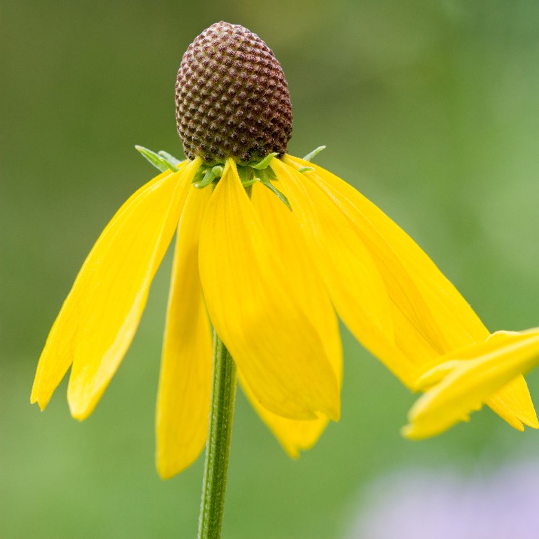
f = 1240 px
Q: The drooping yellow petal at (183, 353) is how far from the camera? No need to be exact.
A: 16 centimetres
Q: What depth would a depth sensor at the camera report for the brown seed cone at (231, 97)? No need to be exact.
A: 17 centimetres
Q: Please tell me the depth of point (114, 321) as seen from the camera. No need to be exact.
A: 15 centimetres
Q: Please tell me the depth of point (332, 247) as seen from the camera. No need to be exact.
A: 15 centimetres
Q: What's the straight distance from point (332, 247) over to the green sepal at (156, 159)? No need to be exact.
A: 3 centimetres
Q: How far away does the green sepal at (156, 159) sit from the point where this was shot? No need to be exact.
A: 16 centimetres
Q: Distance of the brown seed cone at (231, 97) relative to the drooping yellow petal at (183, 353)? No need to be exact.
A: 4 centimetres
